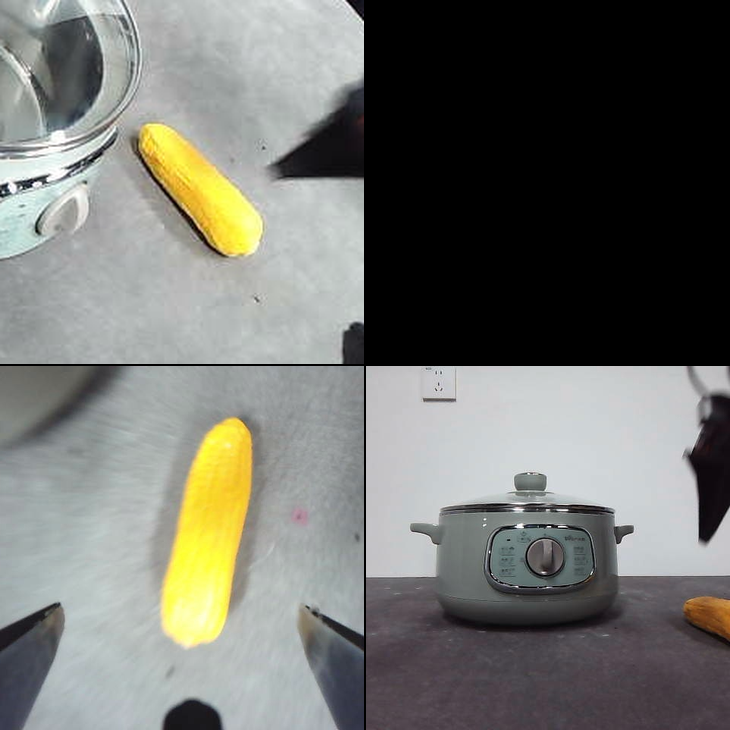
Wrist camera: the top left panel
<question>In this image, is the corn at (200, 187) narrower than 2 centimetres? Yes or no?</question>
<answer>No.</answer>
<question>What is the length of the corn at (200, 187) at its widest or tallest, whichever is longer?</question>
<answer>Approx. 13.8 centimetres.</answer>
